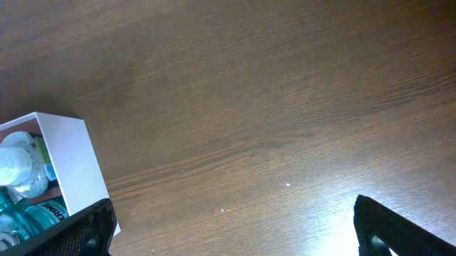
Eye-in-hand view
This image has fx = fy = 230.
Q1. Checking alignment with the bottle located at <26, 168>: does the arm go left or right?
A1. Left.

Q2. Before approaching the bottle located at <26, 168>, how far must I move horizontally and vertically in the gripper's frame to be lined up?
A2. 0.227 meters left / 0.079 meters down.

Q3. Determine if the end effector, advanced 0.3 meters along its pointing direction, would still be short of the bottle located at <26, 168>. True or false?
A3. False.

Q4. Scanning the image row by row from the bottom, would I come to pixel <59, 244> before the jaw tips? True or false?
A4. True.

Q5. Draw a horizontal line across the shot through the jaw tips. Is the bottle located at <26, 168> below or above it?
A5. Above.

